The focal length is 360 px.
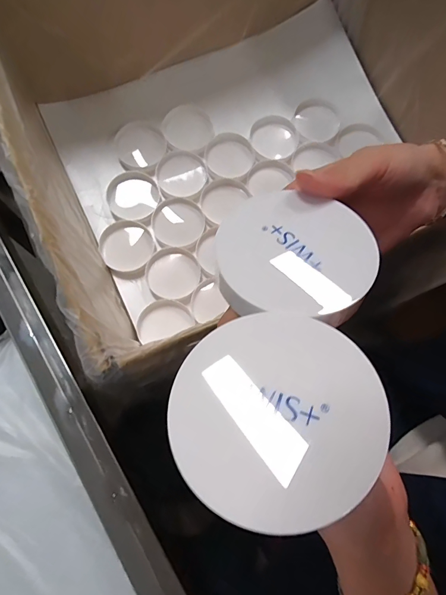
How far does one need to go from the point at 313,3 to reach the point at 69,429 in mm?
716

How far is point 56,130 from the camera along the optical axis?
0.601 metres

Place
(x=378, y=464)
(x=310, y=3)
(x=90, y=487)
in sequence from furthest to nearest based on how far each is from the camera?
(x=310, y=3)
(x=90, y=487)
(x=378, y=464)

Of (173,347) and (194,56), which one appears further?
(194,56)

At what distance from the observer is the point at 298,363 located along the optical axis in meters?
0.137

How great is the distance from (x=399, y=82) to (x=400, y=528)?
629 mm

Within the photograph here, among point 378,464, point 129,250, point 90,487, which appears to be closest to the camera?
point 378,464

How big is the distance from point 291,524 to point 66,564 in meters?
0.292

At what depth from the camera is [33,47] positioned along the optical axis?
47.1cm

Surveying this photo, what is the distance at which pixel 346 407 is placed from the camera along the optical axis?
12.5 centimetres

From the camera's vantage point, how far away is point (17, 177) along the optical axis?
31.1 centimetres

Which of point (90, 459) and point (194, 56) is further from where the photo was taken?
point (194, 56)

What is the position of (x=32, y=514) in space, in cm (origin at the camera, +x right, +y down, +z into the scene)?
(-16.6, 18.9, 31.3)

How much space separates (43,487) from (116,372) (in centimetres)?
13.4

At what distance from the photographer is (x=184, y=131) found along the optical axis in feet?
1.872

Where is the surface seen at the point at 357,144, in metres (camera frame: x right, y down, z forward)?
(0.227, -0.258, 0.606)

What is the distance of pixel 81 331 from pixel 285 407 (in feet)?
0.701

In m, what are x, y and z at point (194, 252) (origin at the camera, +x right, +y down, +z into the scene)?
(-0.041, -0.066, 0.526)

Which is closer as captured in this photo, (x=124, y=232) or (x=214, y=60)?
(x=124, y=232)

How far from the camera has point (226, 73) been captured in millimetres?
601

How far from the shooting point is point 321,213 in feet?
0.606

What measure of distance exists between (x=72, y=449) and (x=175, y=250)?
305 millimetres

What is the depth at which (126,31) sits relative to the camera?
510 millimetres
